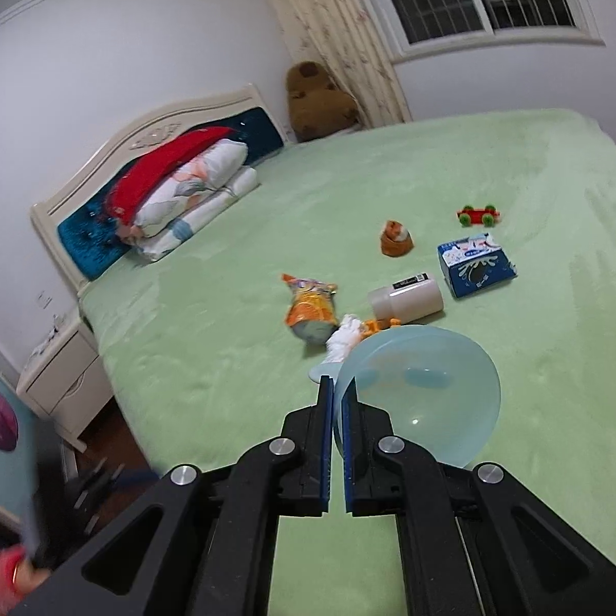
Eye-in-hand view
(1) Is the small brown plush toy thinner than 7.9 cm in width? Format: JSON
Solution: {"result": true}
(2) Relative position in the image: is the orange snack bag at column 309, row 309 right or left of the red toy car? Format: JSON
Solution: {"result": "left"}
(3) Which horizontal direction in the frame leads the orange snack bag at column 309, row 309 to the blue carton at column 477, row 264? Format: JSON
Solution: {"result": "right"}
